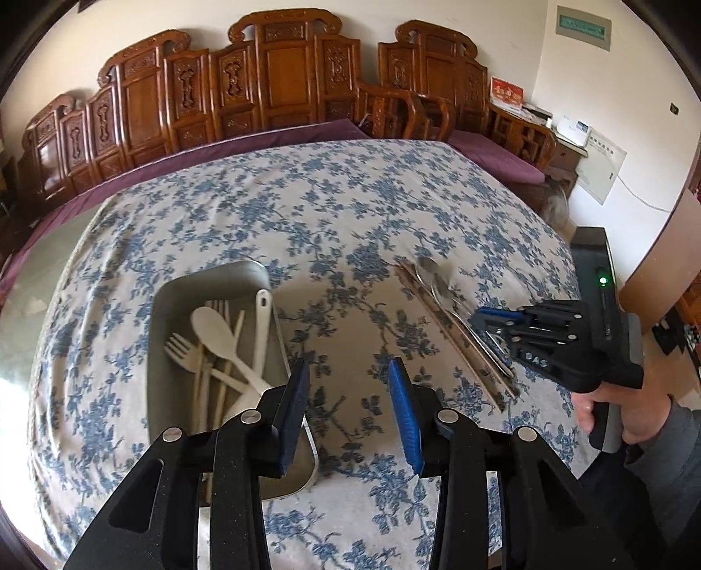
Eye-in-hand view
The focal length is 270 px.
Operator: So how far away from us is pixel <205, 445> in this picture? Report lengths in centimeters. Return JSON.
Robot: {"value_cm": 6.5}
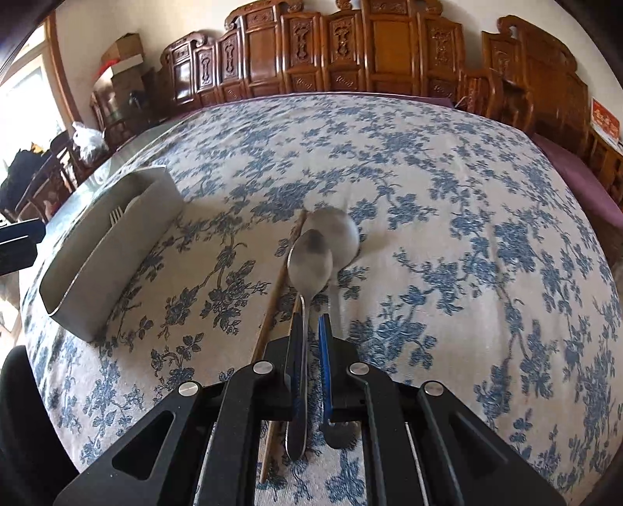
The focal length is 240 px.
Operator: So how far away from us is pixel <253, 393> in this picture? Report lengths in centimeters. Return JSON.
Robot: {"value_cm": 6.5}
